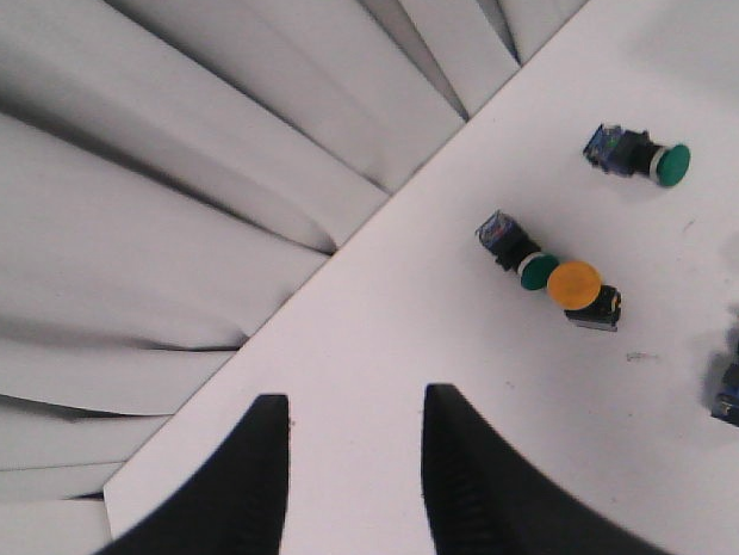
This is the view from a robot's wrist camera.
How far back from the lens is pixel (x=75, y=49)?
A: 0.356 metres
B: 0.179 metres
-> A
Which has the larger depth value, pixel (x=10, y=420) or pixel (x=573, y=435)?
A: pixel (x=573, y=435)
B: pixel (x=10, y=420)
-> B
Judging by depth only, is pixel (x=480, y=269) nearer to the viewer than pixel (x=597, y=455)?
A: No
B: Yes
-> A
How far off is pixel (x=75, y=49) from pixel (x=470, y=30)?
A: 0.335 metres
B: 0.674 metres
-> A
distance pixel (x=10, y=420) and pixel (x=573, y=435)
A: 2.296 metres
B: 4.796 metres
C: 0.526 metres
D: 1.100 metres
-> C
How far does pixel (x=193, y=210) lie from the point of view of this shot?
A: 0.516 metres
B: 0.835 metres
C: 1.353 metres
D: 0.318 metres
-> A
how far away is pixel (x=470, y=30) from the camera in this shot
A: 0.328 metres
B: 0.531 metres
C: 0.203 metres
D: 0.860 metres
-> B
